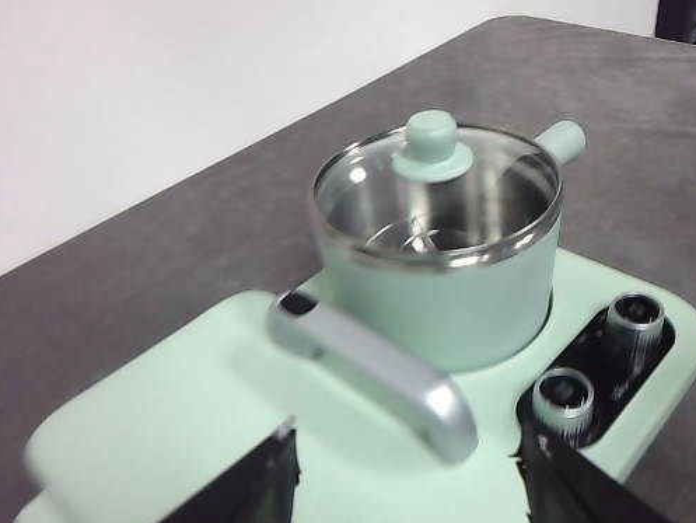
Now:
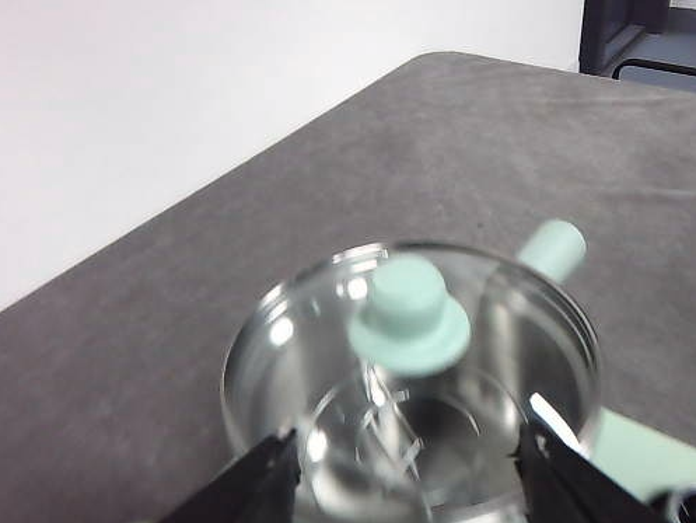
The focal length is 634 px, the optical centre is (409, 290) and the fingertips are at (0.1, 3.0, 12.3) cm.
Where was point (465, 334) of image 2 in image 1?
[469, 163]
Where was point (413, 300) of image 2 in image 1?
[434, 132]
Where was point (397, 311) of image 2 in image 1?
[423, 139]
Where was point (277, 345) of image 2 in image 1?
[352, 184]
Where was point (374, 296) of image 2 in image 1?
[410, 131]
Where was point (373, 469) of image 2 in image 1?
[408, 255]
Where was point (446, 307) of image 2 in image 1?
[457, 144]
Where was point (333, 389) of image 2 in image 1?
[390, 224]
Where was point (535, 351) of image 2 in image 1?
[526, 195]
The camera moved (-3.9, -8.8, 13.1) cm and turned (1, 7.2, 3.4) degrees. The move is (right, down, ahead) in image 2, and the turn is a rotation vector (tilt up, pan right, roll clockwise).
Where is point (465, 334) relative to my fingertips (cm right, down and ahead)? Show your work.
Match in image 1: (469, 163)
Lens distortion: small
Without the rotation = (469, 163) rotated by (-1, -7.2, -3.4) degrees = (382, 174)
Disparity in y = 174 − 334 = -160 px
Pixels from centre = 174 − 290 = -116 px
Depth = (focal length × move down − pixels from centre × move ahead) / disparity = (634 × (-8.8) − (-116) × 13.1) / (-160) = (-5579.2 − (-1519.6)) / (-160) = -4059.6 / (-160) = 25.4 cm
Right of the camera = (x − centre x) × depth / focal length = (465 − 409) × 25.4 / 634 = 2.2 cm
Down from the camera = (y − centre y) × depth / focal length = (334 − 290) × 25.4 / 634 = 1.8 cm
From the fingertips = (right, down, depth) − fingertips = (2.2, 1.8, 25.4) − (0.1, 3.0, 12.3) = (2.1, -1.2, 13.1) cm
Between the fingers? no
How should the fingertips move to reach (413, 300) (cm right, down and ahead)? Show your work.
Match in image 1: (434, 132)
Lens distortion: small
Without the rotation = (434, 132) rotated by (-1, -7.2, -3.4) degrees = (345, 144)
Disparity in y = 144 − 300 = -156 px
Pixels from centre = 144 − 290 = -146 px
Depth = (focal length × move down − pixels from centre × move ahead) / disparity = (634 × (-8.8) − (-146) × 13.1) / (-156) = (-5579.2 − (-1912.6)) / (-156) = -3666.6 / (-156) = 23.5 cm
Right of the camera = (x − centre x) × depth / focal length = (413 − 409) × 23.5 / 634 = 0.1 cm
Down from the camera = (y − centre y) × depth / focal length = (300 − 290) × 23.5 / 634 = 0.4 cm
From the fingertips = (right, down, depth) − fingertips = (0.1, 0.4, 23.5) − (0.1, 3.0, 12.3) = (0.0, -2.6, 11.2) cm
Between the fingers? no
